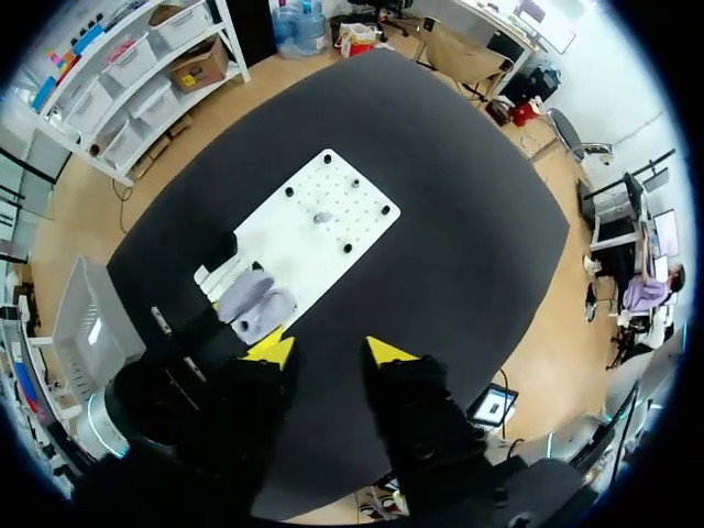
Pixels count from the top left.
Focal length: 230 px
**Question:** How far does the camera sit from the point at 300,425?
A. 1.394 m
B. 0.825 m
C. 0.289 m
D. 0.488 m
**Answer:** C

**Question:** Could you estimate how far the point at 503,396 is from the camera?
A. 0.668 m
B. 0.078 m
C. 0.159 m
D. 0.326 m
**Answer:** A

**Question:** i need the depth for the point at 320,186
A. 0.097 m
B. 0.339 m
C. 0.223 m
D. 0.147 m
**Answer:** B

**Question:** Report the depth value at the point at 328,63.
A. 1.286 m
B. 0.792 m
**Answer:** A

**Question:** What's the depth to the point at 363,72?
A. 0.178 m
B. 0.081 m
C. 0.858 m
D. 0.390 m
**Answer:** D

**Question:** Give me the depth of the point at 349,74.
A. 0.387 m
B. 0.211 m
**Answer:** A

